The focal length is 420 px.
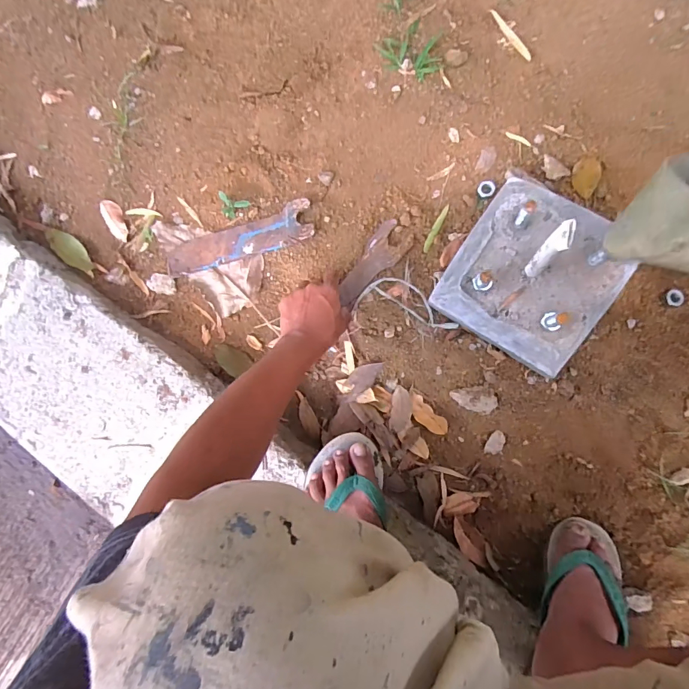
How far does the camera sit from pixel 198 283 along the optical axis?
68.4 centimetres

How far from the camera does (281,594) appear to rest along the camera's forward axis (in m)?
0.142

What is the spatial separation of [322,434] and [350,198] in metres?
0.371

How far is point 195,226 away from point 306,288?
9.70 inches

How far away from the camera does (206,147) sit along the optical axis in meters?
0.681

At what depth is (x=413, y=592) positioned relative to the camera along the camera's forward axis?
173 mm

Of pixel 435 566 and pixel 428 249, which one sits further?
pixel 428 249

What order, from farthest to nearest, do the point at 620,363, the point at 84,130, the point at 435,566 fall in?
the point at 84,130 → the point at 620,363 → the point at 435,566

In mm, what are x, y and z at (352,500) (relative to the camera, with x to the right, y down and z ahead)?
(10, 191, 517)

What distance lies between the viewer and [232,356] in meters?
0.672

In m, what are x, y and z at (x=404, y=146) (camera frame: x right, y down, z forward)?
(0.093, -0.310, 0.661)

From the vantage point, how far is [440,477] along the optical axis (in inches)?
25.16

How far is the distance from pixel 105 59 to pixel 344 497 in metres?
0.808

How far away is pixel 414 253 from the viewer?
646 mm

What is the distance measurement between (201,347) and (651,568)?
0.705 metres

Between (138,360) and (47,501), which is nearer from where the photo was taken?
(138,360)

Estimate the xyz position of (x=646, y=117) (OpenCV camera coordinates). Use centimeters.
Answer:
(44.3, -33.4, 62.0)

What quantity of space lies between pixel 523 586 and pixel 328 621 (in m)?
0.552

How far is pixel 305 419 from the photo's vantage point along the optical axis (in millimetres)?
661

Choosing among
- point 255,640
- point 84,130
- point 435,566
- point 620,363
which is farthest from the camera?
point 84,130

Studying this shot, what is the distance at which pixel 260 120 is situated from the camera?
683 millimetres

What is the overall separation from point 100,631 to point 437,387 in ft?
1.793
